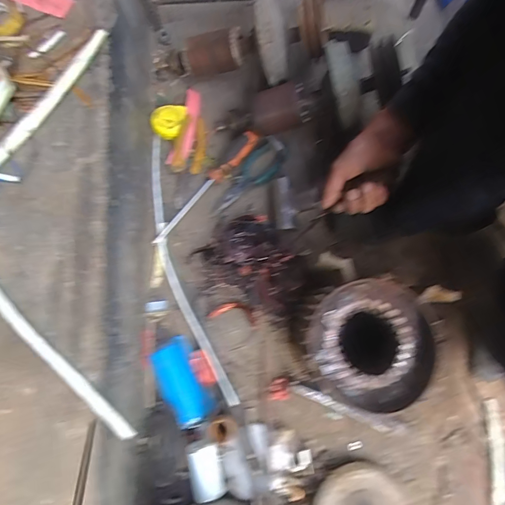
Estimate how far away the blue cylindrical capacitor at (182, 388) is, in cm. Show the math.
Edges: (163, 343), (199, 423)
Real size ≈ 12.9 cm
Size in the image = √((199 − 163)² + (423 − 343)²) = 88 px
Focal length ≈ 360 px
Distance from the camera = focal length × real size / size in the image = 360 × 12.9 / 88 = 52.8 cm
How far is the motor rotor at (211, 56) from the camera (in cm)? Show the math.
Edges: (153, 69), (255, 41)
Real size ≈ 19.1 cm
Size in the image = √((255 − 153)² + (69 − 41)²) = 106 px
Distance from the camera = focal length × real size / size in the image = 360 × 19.1 / 106 = 64.9 cm
